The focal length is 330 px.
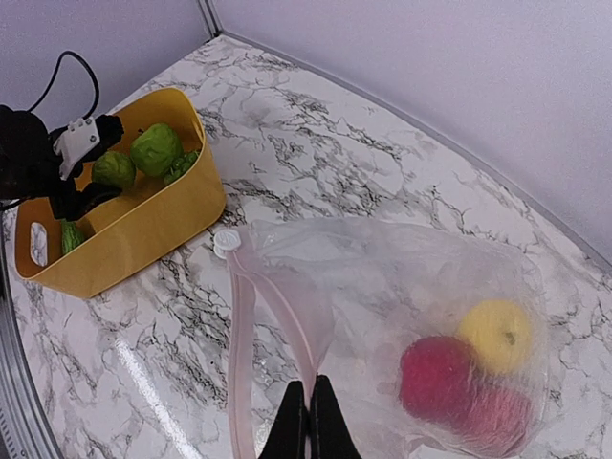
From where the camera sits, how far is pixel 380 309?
0.329m

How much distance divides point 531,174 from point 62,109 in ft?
3.051

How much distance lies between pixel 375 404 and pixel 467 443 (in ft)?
0.340

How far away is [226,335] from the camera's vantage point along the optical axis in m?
0.355

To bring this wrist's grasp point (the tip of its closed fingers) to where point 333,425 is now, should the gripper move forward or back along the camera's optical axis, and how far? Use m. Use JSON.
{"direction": "back", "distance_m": 0.025}

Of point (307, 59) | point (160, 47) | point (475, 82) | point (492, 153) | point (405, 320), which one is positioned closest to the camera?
point (405, 320)

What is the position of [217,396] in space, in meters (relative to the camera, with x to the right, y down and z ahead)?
(-0.088, 0.186, 0.322)

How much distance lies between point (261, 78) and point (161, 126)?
0.766 feet

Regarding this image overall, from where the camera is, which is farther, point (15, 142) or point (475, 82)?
point (475, 82)

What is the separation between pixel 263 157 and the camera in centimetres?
47.6

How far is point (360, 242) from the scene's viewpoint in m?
0.372

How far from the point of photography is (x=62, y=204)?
335mm

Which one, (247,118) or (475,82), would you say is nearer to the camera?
(475,82)

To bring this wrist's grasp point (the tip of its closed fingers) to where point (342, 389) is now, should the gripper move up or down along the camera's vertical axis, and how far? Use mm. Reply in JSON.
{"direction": "down", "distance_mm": 108}

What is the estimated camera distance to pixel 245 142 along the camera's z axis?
0.497m

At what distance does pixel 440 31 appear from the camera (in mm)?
334

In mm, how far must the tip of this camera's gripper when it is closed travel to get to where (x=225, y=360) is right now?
278

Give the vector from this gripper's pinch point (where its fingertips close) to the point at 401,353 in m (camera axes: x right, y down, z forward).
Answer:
(0.102, 0.074, 0.208)

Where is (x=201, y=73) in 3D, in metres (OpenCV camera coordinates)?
(-0.207, -0.327, 0.632)

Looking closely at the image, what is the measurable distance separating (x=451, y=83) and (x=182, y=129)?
0.398m

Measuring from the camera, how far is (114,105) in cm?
70.8

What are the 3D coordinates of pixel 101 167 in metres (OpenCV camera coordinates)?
(-0.269, -0.081, 0.393)

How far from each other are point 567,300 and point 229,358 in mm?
405

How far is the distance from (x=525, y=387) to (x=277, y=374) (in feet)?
0.859

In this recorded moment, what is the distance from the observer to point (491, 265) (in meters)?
0.331

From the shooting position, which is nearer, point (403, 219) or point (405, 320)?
point (405, 320)

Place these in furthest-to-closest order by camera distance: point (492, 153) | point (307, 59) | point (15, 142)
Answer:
point (307, 59)
point (492, 153)
point (15, 142)
